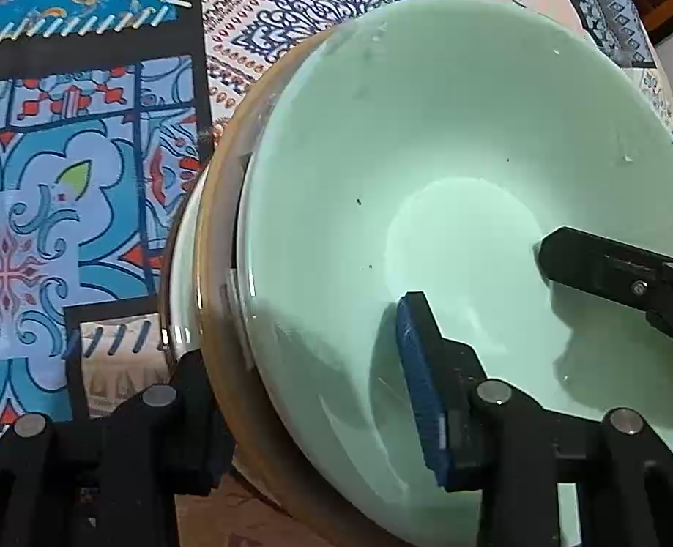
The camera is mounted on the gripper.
The depth at the spot at <28, 118> is 16.4 centimetres.
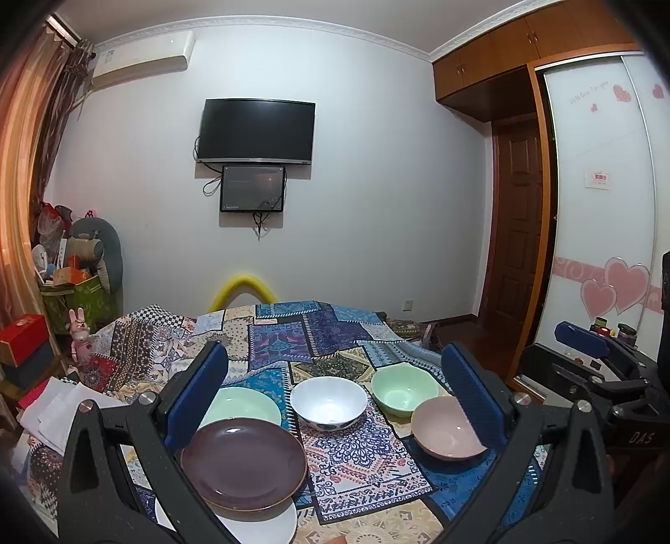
The depth at the spot at <128, 368> is 66.4 centimetres.
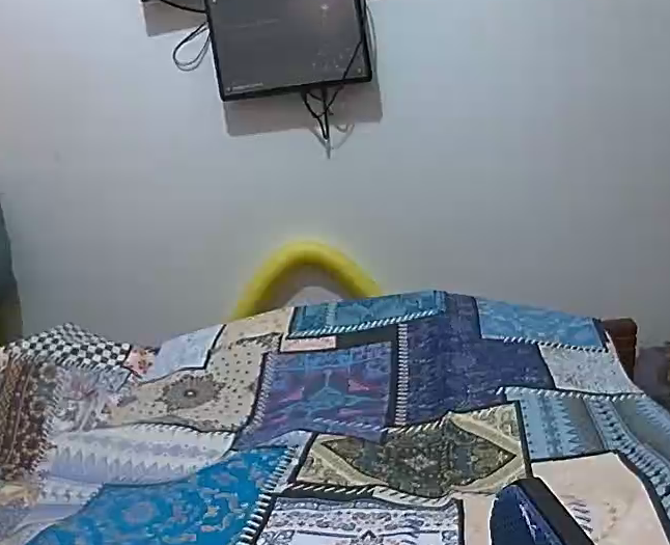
The depth at the spot at <53, 365> is 109.3 centimetres.
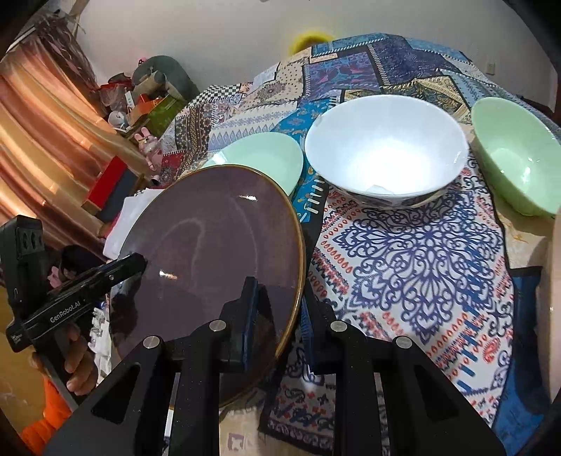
The depth at the spot at <318, 138> is 18.8 centimetres.
